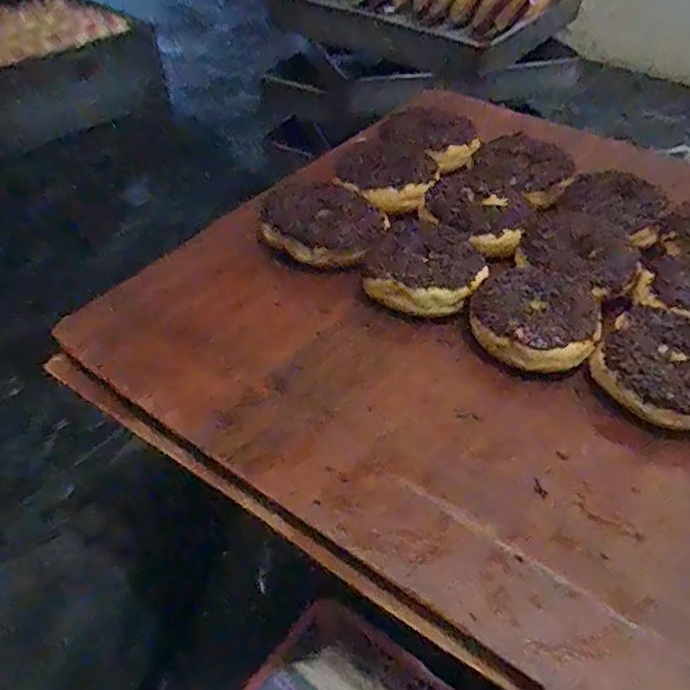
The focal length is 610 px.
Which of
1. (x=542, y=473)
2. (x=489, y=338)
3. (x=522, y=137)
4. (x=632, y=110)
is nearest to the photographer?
(x=542, y=473)

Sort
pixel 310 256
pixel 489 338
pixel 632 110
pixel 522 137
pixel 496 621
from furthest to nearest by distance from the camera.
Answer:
pixel 632 110 → pixel 522 137 → pixel 310 256 → pixel 489 338 → pixel 496 621

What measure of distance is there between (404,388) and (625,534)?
0.510 ft

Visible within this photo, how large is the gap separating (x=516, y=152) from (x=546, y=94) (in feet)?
1.992

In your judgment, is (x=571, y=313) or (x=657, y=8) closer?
(x=571, y=313)

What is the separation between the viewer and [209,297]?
470mm

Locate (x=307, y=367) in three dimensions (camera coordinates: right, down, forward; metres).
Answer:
(-0.026, 0.016, 0.422)

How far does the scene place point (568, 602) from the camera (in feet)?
1.005

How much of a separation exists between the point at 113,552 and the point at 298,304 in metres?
0.296

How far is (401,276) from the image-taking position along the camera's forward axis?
44.6 cm

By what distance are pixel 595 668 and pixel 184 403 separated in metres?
0.272

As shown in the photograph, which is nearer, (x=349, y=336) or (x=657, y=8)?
(x=349, y=336)

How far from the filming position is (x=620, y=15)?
203.4 centimetres

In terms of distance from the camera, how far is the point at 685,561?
32.3 cm

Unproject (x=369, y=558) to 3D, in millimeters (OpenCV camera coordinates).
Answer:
(13, 115, 326)

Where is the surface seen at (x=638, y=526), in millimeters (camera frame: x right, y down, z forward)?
(164, 102, 339)

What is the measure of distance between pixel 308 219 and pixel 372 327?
0.118 m

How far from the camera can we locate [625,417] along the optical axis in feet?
1.312

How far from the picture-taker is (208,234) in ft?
1.751

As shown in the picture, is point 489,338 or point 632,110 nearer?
point 489,338

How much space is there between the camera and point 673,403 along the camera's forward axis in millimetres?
371

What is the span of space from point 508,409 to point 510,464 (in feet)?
0.145

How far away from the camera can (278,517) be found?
1.140 ft
